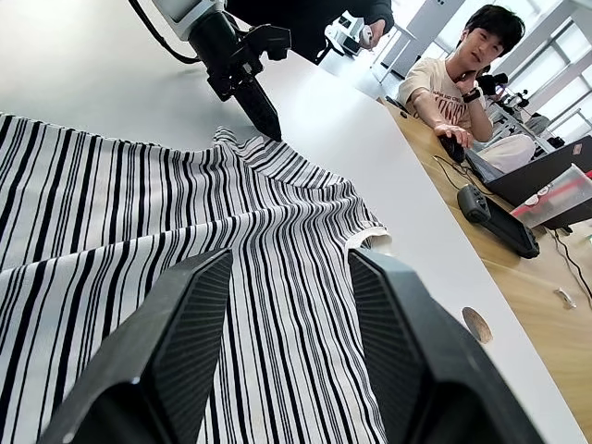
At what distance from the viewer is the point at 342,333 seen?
0.240 m

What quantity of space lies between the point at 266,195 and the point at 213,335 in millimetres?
227

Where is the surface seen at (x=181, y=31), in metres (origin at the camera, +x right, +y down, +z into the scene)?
(-0.118, -0.216, 0.293)

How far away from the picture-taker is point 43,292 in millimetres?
149

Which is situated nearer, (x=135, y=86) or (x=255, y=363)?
(x=255, y=363)

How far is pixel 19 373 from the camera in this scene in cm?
13.1

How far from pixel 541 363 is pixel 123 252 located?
0.496 m

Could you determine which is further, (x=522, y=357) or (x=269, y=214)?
(x=522, y=357)

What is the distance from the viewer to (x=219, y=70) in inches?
12.40

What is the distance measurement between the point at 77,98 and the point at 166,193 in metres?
0.135

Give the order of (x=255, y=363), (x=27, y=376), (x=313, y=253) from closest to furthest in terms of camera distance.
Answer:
(x=27, y=376)
(x=255, y=363)
(x=313, y=253)

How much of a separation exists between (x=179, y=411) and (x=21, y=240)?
17.5cm

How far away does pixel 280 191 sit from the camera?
316 mm

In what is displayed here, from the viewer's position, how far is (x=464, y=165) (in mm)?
823

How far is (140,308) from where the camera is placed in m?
0.065

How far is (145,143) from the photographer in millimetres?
252

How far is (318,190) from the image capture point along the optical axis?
1.161 ft

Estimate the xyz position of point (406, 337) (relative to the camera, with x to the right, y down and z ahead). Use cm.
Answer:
(2.3, 2.0, 5.8)

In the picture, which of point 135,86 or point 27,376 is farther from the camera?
point 135,86

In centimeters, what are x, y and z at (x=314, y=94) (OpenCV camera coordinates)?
(4.1, -28.8, 56.2)

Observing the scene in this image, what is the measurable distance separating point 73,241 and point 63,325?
2.18 inches

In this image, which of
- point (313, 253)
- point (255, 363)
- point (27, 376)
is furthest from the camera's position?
point (313, 253)

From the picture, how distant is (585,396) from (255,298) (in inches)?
19.80
